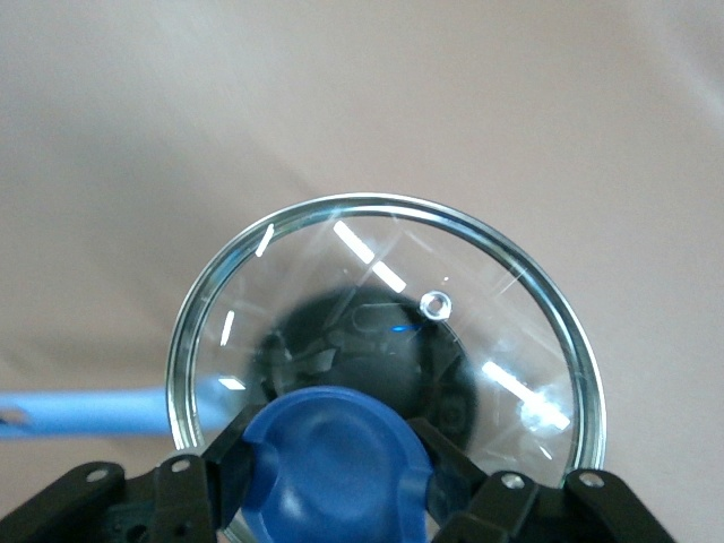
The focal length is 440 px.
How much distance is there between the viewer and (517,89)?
0.369 meters

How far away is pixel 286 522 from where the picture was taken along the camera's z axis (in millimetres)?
123

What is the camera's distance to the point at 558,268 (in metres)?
0.382

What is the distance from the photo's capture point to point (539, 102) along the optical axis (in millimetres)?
371

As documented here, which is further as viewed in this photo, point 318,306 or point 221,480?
point 318,306

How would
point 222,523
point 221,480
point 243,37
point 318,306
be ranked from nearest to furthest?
point 222,523, point 221,480, point 318,306, point 243,37

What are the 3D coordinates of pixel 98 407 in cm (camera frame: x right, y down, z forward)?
(-17.9, 8.8, 29.2)

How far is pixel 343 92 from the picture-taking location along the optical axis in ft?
1.196

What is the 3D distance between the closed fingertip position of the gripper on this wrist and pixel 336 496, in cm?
3.8

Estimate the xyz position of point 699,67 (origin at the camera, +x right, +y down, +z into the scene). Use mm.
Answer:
(286, -179, 373)

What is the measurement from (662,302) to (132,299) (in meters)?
0.462

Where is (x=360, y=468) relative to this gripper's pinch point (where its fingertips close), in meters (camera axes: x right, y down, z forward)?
(0.009, -0.006, -0.036)

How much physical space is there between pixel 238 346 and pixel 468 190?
0.236 metres

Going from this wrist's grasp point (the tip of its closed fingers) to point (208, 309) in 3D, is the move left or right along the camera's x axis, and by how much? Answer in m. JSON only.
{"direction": "left", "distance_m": 0.055}

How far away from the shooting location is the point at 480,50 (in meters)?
0.366

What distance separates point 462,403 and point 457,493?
14.5cm

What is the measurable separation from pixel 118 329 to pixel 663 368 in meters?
0.481

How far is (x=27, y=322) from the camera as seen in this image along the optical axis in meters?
0.367

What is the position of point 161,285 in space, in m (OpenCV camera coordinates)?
(-0.173, 0.008, 0.370)

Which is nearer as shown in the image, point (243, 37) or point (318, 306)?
point (318, 306)

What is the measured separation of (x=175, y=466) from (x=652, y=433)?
43.4 centimetres

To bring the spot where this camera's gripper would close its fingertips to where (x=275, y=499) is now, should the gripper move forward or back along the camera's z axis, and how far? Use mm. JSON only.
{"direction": "back", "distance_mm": 39}

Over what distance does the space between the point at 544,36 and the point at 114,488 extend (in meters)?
0.422

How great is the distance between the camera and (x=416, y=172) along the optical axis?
371mm

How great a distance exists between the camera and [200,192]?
36.6cm

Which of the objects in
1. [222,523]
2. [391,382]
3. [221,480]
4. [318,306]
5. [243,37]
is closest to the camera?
[222,523]

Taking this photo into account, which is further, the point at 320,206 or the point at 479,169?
the point at 479,169
